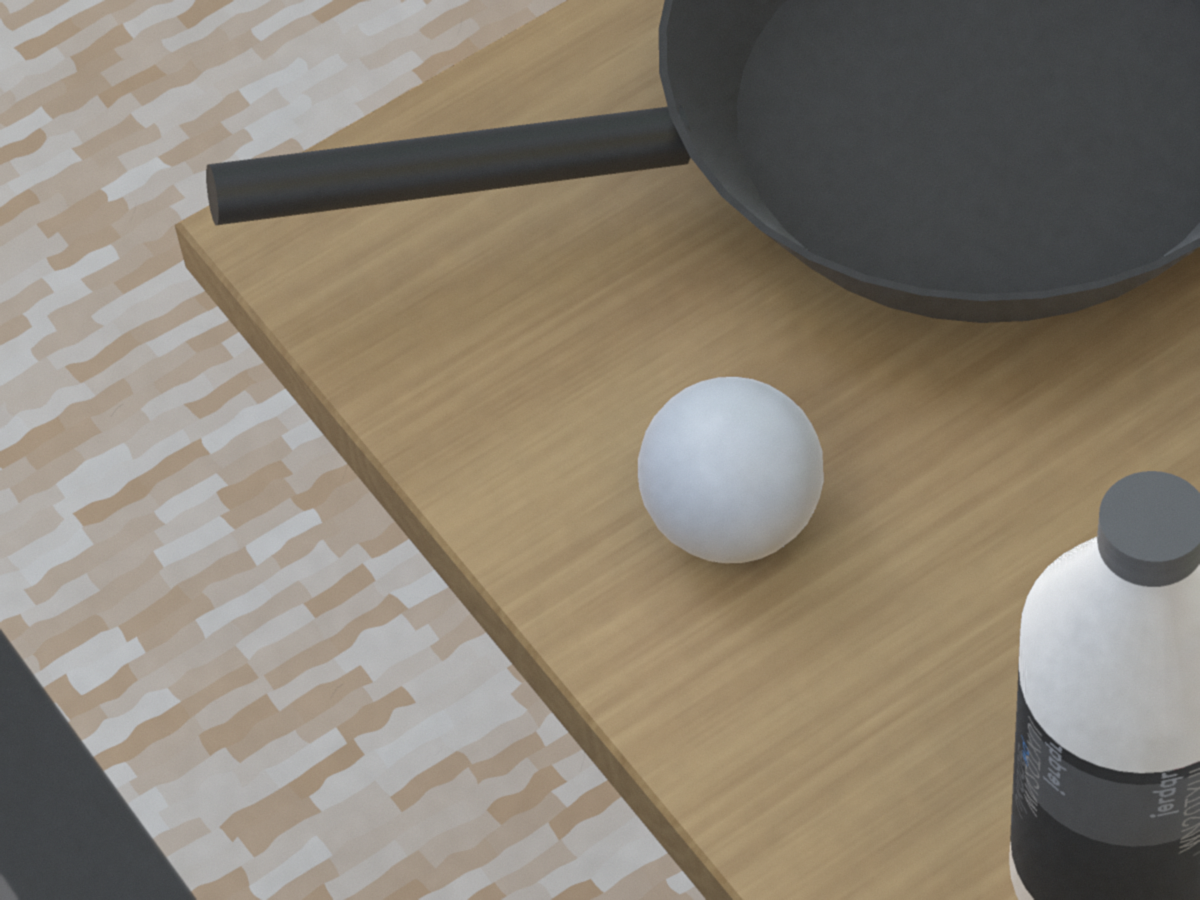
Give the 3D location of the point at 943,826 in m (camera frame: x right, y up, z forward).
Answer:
(0.112, -0.122, 1.177)

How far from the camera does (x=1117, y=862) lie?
3.582ft

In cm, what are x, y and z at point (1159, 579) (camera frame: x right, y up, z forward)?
(15.4, -3.6, 99.8)

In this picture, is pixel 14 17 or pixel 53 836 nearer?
pixel 53 836

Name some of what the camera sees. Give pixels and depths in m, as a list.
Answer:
- ball (730, 470): 1.193 m

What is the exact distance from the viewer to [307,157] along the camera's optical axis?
4.153ft

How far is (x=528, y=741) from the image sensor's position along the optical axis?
2.074 m

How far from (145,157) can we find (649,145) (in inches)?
43.17

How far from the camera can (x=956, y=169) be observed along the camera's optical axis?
4.350ft

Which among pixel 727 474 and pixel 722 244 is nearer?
pixel 727 474

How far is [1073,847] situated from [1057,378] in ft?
0.761

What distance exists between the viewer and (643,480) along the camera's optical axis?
47.83 inches

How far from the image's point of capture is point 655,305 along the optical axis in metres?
1.305

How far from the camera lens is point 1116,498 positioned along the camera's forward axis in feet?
3.291

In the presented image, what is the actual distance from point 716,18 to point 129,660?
0.884 m

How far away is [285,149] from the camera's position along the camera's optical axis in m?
2.337

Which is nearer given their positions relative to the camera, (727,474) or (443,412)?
(727,474)

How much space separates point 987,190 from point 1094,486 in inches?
5.20
